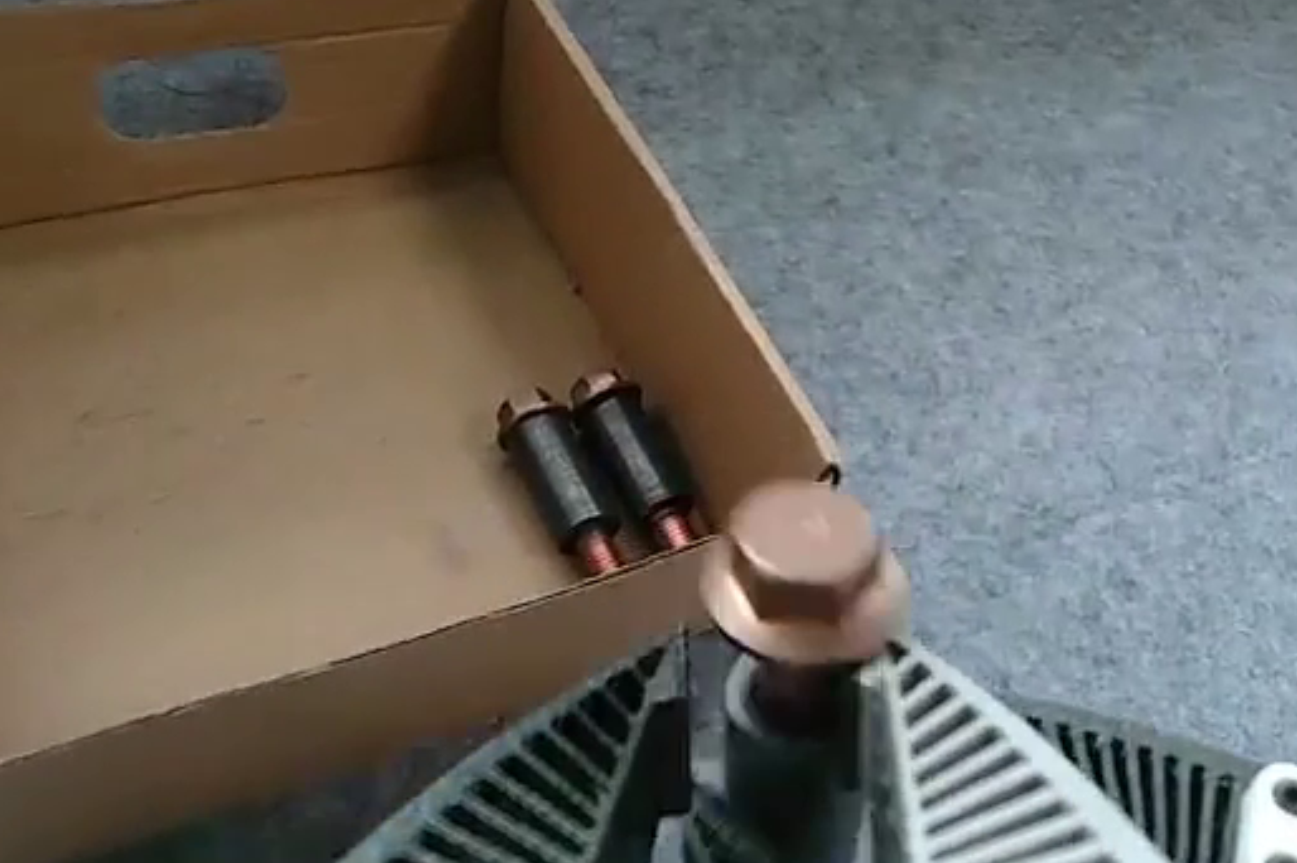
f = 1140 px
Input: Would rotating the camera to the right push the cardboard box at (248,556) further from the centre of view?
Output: Yes.
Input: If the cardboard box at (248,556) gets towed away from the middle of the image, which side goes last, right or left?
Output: Right.
